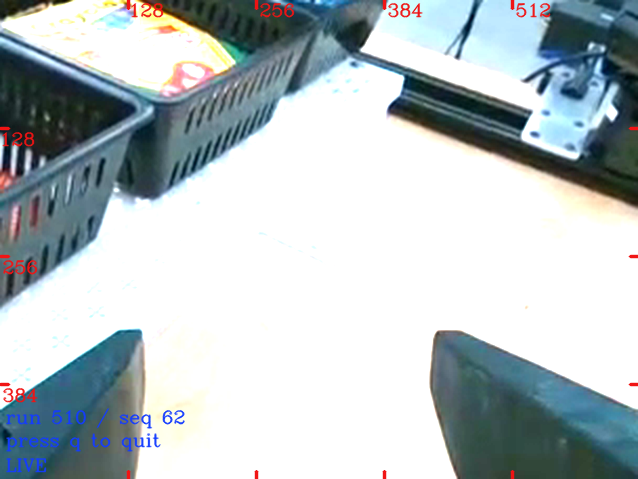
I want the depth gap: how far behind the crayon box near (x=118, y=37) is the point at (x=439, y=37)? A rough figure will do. roughly 279cm
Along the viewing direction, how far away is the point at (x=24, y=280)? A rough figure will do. roughly 20cm
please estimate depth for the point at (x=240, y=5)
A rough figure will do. roughly 30cm
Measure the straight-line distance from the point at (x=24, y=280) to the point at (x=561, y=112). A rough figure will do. roughly 57cm
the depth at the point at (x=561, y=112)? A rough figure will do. roughly 66cm
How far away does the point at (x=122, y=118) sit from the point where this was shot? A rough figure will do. roughly 21cm
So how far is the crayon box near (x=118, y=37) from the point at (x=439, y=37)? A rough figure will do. roughly 297cm
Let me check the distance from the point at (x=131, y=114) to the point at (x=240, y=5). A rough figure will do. roughly 12cm
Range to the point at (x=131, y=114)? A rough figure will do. roughly 20cm
